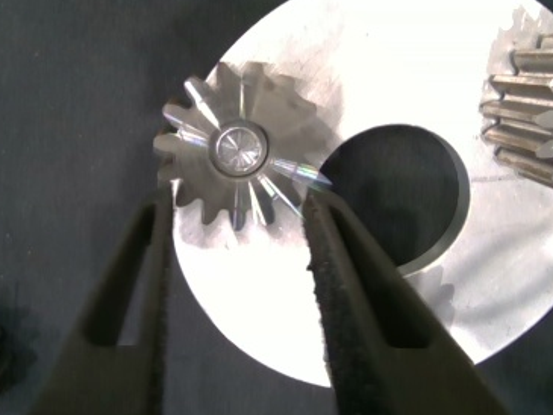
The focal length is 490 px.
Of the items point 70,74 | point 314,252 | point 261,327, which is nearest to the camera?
point 314,252

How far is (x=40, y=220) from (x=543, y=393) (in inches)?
7.83

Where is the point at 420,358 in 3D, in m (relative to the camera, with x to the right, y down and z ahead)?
(0.022, 0.024, 0.081)

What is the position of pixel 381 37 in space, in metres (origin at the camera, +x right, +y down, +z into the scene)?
(0.029, -0.049, 0.149)

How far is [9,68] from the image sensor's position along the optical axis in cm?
14.1

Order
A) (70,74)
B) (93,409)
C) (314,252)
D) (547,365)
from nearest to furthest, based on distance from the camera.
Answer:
(93,409)
(314,252)
(70,74)
(547,365)

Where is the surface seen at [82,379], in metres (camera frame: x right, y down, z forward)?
(-0.029, 0.026, 0.070)

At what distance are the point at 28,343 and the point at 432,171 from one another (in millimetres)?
154

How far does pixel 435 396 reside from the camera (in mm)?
75

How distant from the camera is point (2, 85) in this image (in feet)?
0.467

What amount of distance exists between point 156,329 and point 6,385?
130 millimetres

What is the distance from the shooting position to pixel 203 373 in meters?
0.183

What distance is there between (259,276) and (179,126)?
2.30 inches

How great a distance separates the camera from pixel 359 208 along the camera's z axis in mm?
170

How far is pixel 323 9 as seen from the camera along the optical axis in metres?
0.143

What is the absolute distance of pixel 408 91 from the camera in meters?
0.155

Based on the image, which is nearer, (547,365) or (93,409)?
(93,409)

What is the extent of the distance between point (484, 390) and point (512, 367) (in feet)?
0.459

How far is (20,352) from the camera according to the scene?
170 mm

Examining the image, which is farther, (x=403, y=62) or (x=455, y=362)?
(x=403, y=62)

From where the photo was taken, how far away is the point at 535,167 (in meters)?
0.145

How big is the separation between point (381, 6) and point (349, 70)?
0.063ft
